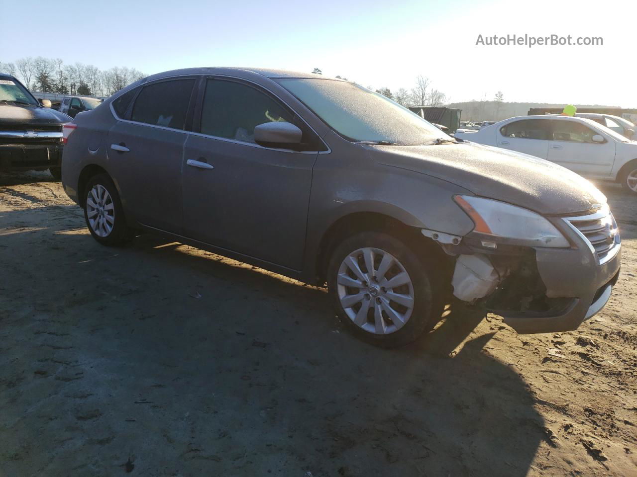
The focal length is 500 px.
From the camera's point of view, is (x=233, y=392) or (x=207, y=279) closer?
(x=233, y=392)

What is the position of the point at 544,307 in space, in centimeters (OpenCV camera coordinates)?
(129, 39, 287)

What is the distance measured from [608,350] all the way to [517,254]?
122 cm

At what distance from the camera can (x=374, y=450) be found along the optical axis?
2271 mm

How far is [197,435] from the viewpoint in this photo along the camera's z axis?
232 cm

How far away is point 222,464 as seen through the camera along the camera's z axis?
2137 mm

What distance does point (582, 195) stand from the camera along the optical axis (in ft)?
10.2

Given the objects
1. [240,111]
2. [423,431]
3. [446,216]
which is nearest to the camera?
[423,431]

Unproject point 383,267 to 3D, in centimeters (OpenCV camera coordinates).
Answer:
(40, 18, 311)

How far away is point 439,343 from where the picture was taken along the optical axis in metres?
3.40

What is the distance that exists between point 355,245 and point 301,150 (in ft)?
2.62

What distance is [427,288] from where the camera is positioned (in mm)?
2953

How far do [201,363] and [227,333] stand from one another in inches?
17.0

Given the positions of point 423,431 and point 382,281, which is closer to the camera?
point 423,431

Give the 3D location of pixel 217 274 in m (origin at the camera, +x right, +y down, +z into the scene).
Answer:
(-0.92, 0.32, 4.61)

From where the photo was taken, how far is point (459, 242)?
285 cm

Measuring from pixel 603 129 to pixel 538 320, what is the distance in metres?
10.1

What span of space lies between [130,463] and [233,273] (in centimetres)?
263

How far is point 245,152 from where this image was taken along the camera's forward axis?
12.5 feet

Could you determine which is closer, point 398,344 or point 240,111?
point 398,344

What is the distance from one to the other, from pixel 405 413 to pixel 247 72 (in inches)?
113

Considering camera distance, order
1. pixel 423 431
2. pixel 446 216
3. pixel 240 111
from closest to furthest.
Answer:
1. pixel 423 431
2. pixel 446 216
3. pixel 240 111

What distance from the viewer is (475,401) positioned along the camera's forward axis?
272 centimetres
